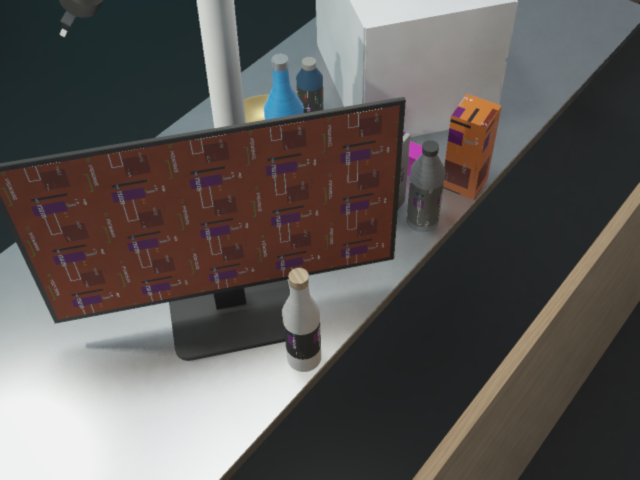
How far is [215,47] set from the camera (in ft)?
4.090

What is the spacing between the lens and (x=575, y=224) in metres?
2.433

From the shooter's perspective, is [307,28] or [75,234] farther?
[307,28]

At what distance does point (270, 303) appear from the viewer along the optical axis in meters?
1.492

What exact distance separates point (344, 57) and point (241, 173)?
61.1cm

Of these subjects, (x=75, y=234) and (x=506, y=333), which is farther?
(x=506, y=333)

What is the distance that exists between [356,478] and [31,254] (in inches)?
40.03

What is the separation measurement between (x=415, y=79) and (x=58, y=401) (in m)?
0.909

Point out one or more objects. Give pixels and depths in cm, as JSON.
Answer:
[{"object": "bottle", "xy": [310, 86], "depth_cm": 174.7}]

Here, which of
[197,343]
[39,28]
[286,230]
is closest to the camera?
[286,230]

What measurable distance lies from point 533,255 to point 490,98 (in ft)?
2.431

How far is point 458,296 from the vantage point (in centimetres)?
227.5

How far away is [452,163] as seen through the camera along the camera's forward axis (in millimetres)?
1616

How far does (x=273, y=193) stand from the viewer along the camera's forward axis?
127.6 cm

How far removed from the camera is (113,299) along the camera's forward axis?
4.540ft

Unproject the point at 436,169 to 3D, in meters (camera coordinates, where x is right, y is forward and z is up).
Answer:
(0.211, 1.492, 0.127)

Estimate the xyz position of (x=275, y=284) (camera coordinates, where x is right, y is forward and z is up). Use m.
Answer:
(-0.082, 1.519, -0.082)

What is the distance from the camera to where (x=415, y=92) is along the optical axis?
1.685 meters
